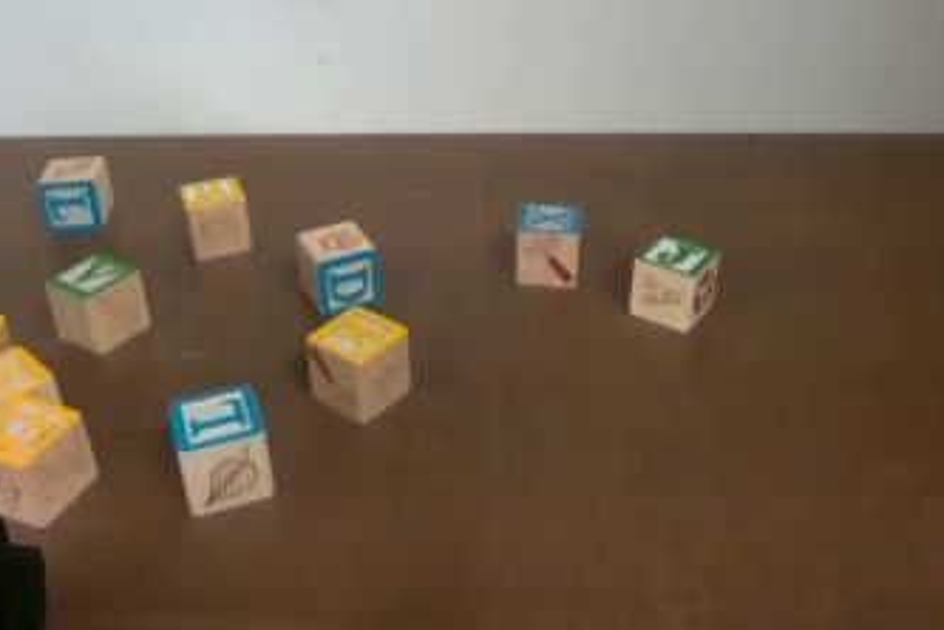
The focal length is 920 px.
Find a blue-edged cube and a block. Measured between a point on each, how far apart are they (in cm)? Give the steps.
Blue-edged cube: pixel (341, 262), depth: about 42.9 cm
Block: pixel (26, 449), depth: about 31.4 cm
Offset in the image plane: about 11.1 cm
Depth offset = 42.9 - 31.4 = 11.5 cm
Straight-line distance = sqrt(offset in the image plane^2 + depth offset^2) = sqrt(11.1^2 + 11.5^2) = 16.0 cm
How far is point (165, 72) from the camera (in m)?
0.61
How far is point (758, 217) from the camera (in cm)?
52.4
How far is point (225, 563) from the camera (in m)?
0.31
